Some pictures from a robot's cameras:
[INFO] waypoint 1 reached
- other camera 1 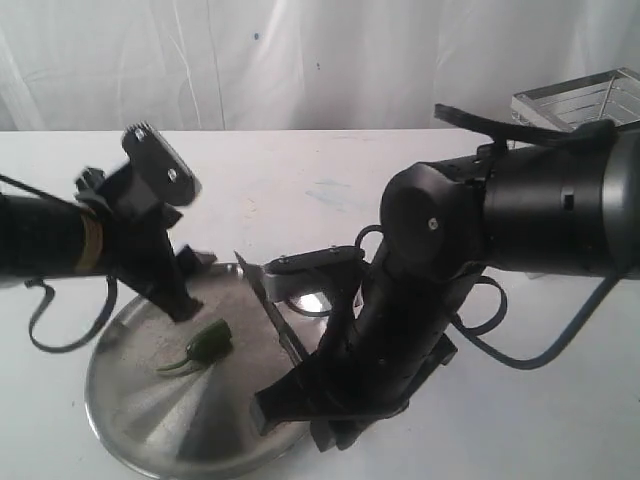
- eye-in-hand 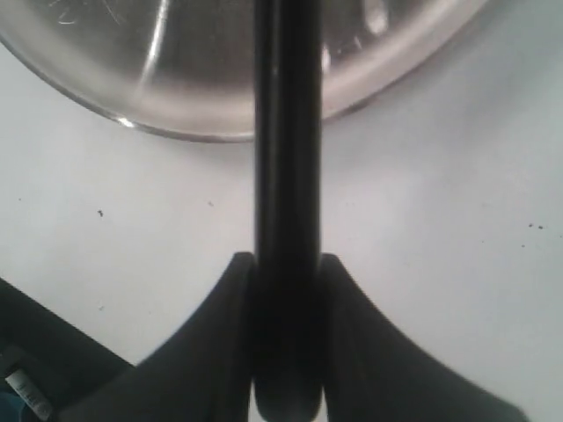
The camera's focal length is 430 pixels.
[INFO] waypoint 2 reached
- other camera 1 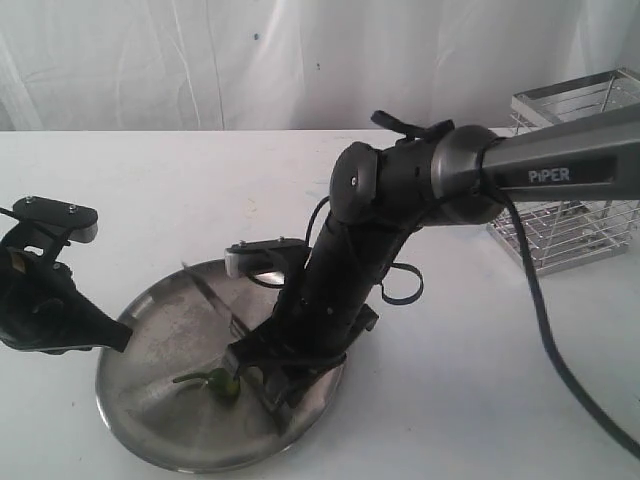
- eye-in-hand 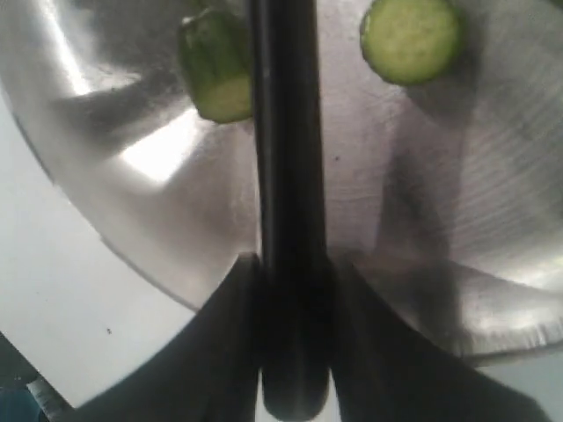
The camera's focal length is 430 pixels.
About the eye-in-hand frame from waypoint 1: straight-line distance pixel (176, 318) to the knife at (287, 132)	0.161m
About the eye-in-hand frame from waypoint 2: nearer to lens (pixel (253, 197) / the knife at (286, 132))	the knife at (286, 132)
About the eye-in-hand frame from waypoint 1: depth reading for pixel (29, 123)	0.218m
